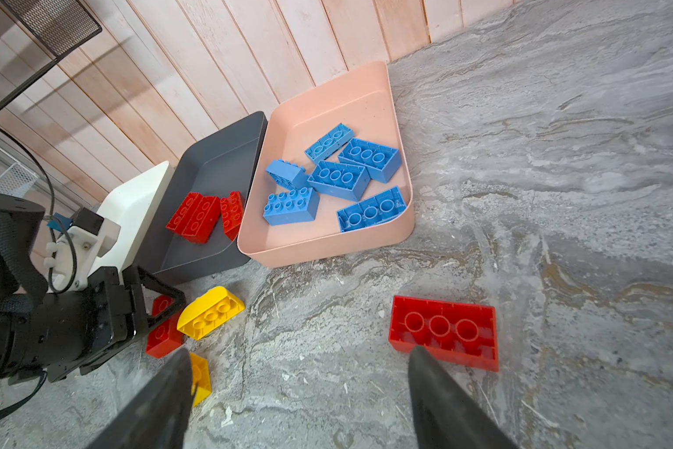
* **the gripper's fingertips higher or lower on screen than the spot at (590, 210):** lower
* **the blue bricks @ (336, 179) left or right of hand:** right
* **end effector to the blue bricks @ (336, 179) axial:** 24 centimetres
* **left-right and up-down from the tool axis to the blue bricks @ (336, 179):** 4 centimetres right, 4 centimetres down
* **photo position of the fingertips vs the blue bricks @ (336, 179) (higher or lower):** lower
